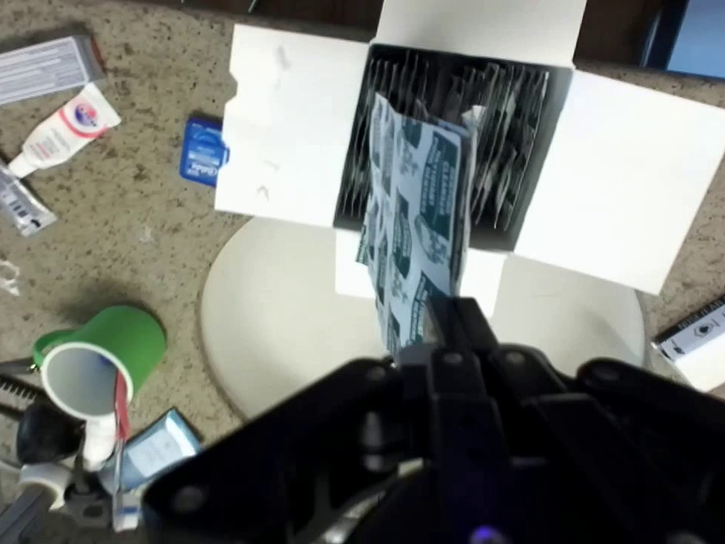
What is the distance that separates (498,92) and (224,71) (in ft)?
0.726

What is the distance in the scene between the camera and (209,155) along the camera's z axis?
431 millimetres

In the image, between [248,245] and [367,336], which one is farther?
[367,336]

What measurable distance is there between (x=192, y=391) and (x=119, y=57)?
12.25 inches

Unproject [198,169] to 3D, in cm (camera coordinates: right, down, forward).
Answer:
(-13.1, -8.1, 43.7)

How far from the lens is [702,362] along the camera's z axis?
0.454 m

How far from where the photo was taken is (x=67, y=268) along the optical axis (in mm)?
496

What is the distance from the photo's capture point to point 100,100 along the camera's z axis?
436 mm

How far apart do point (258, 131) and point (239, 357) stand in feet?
1.016

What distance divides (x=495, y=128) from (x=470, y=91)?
0.025 m

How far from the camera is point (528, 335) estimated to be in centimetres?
51.3

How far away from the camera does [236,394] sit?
0.552 meters

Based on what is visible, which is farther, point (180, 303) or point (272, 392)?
point (272, 392)

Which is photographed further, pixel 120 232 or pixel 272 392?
pixel 272 392

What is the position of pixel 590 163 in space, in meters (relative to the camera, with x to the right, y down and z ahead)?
(0.115, -0.055, 0.285)

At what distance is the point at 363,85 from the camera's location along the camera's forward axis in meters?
0.296

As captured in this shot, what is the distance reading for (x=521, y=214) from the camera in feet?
1.020
